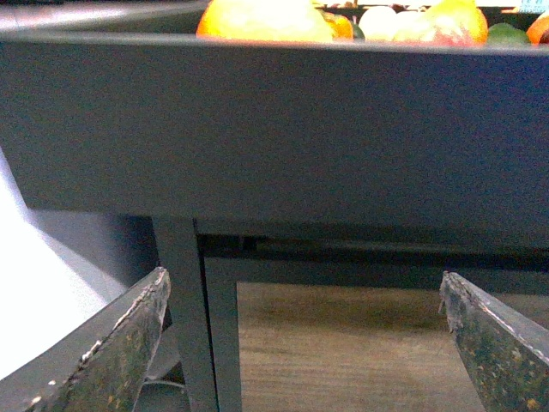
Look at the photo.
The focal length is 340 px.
In camera coordinates, point 198,183 has a depth of 18.6 cm.
Of point 35,374 and point 480,229, nearest the camera position is point 35,374.
Relative to the camera, point 305,166 sits at a depth of 17.8 cm.
The estimated depth of point 484,187 from the camera is 18.0 cm.
Measured point to point, point 480,229 and point 241,180 are 13.9 cm apart.
